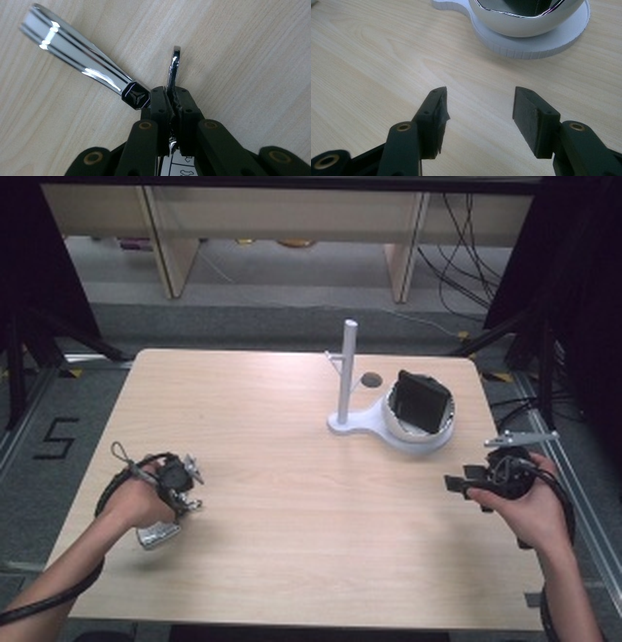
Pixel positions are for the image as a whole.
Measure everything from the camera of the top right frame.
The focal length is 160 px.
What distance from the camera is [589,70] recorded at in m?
0.198

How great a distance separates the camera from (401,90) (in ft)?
0.737

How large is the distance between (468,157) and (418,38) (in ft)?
0.647

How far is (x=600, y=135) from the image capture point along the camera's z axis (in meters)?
0.167

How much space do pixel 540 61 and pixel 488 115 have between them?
10.2cm

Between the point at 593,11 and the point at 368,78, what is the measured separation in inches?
13.91

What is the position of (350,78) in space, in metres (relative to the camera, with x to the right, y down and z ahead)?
(-0.181, -0.014, 0.247)

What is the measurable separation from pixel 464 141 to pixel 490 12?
0.476ft

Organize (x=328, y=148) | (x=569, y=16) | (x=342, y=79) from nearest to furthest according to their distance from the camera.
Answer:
1. (x=569, y=16)
2. (x=328, y=148)
3. (x=342, y=79)

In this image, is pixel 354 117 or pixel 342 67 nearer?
pixel 354 117

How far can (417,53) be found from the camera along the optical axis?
9.81 inches

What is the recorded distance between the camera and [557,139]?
0.071 m

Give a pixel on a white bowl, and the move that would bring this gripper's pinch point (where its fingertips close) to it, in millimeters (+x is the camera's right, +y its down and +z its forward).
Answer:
(515, 21), offset (43, -75, 52)

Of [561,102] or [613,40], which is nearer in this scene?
[561,102]

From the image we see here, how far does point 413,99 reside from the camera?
0.708 ft

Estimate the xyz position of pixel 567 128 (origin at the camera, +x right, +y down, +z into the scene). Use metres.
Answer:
(0.042, 0.017, 0.066)

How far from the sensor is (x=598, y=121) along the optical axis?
17.2 centimetres

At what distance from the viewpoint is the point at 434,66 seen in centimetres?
23.4
